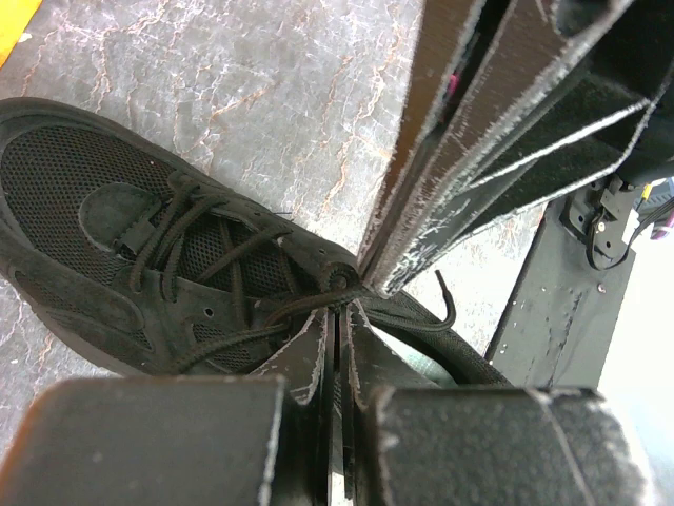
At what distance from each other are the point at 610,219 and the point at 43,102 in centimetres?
42.0

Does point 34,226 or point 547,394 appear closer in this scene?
point 547,394

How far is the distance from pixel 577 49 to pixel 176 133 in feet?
0.74

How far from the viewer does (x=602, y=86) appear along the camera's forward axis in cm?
9.7

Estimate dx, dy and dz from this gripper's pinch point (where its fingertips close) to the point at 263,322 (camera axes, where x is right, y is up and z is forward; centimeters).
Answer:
(-2.8, -0.7, 0.6)

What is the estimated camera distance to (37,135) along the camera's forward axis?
162 millimetres

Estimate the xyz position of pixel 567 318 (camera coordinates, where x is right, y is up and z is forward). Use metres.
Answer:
(0.192, -0.055, 0.351)

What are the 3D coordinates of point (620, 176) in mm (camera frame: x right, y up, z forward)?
(258, 73, 380)

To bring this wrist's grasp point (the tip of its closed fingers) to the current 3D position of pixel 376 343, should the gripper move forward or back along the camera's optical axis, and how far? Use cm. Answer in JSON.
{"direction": "back", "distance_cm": 4.8}

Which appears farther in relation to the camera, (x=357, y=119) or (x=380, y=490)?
(x=357, y=119)

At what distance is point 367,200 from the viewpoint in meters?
0.29

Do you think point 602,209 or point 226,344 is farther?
point 602,209

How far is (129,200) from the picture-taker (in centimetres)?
16.2

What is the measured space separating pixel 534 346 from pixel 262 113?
27.4 centimetres

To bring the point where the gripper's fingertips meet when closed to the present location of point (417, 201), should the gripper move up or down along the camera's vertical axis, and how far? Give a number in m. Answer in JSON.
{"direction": "up", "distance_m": 0.031}

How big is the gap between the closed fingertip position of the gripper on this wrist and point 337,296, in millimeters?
9

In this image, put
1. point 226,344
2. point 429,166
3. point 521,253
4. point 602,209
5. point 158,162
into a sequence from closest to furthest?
point 429,166, point 226,344, point 158,162, point 521,253, point 602,209

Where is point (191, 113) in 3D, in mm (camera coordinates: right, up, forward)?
(-92, 85, 248)

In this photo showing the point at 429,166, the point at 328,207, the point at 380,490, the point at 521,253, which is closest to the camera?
the point at 380,490

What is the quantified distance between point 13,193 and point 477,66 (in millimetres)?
173

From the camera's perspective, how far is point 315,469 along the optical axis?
0.06 metres

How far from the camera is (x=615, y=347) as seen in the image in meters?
0.37

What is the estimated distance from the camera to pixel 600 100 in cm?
9.6

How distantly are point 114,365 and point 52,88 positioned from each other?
0.501ft

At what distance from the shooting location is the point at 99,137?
0.563 ft

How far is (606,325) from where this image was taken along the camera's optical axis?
0.37m

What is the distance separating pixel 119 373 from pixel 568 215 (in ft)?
1.16
